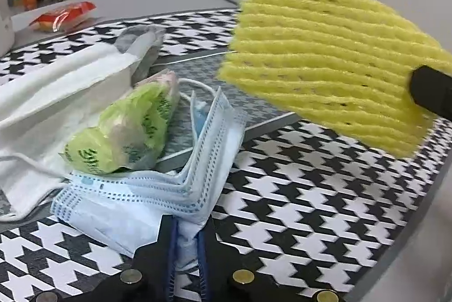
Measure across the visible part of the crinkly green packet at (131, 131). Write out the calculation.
Real size ~ 4.0 cm
Edges: (110, 105), (156, 162)
Size in the image = sqrt((156 - 110)**2 + (162 - 105)**2) = 73 px
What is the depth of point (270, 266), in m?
0.12
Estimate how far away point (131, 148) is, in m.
0.14
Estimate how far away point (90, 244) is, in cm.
11.9
